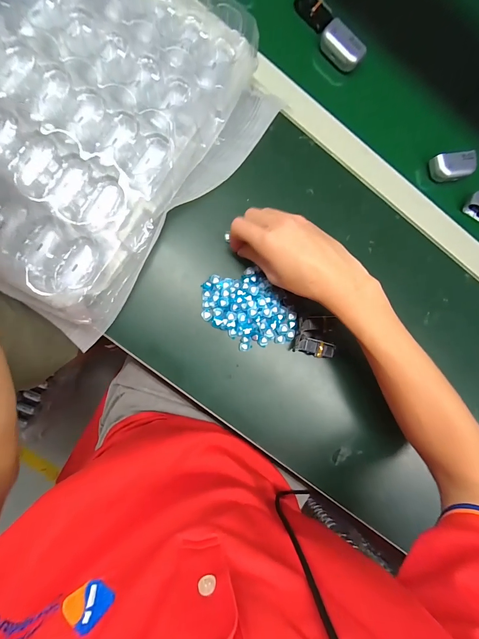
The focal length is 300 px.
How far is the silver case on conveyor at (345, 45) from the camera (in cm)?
38.0
